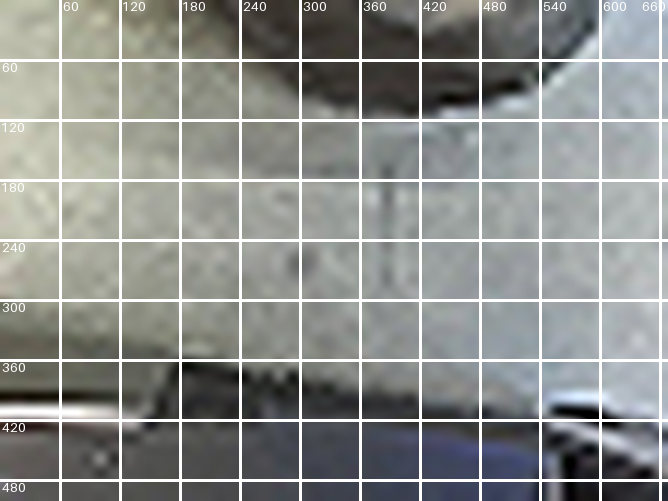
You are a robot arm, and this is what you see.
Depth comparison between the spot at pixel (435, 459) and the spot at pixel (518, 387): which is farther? The spot at pixel (518, 387)
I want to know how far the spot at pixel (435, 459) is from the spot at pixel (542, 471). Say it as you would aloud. Seven centimetres
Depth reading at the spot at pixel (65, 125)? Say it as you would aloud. Seventy centimetres
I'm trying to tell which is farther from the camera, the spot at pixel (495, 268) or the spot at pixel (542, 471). The spot at pixel (495, 268)
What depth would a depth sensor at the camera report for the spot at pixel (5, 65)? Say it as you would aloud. Sixty-eight centimetres
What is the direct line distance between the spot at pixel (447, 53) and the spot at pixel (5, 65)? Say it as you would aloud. Twenty-eight centimetres
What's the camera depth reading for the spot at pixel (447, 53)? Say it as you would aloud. Sixty-seven centimetres
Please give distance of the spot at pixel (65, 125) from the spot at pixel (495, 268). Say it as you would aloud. Thirty-eight centimetres
